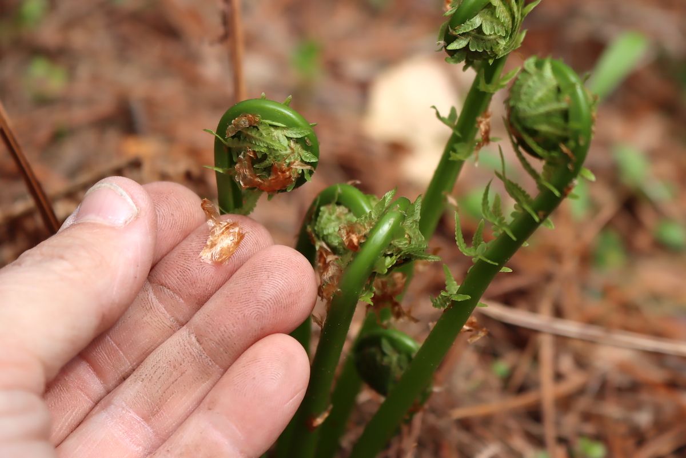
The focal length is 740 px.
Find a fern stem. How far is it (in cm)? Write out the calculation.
Position in the image: (455, 140)
Edges: (422, 234), (496, 59)
Span in the image = √((496 - 422)² + (234 - 59)²) = 190 px
Physical span ≈ 4.8 cm
Distance = focal length · physical span / span in the image = 740 · 4.8 / 190 = 18.7 cm
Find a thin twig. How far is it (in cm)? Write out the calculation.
Position in the image: (518, 400)
Edges: (451, 417), (587, 380)
Span in the image = √((587 - 451)² + (417 - 380)²) = 141 px
Physical span ≈ 5.2 cm
Distance = focal length · physical span / span in the image = 740 · 5.2 / 141 = 27.3 cm
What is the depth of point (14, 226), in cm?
25.0
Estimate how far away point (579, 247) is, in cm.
33.8
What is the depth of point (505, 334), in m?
0.30
